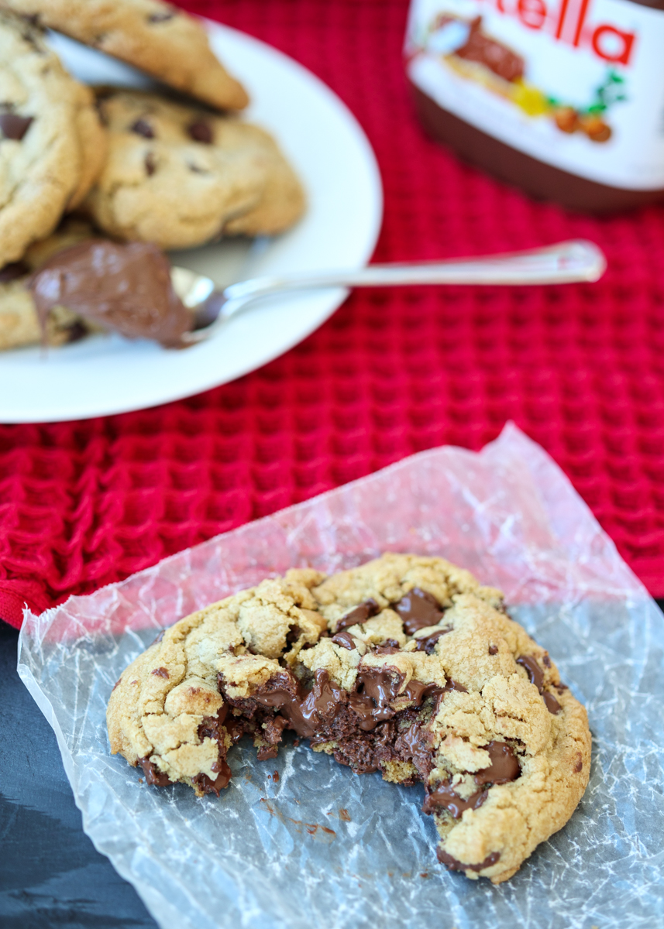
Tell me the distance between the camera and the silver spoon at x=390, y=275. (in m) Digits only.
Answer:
0.354
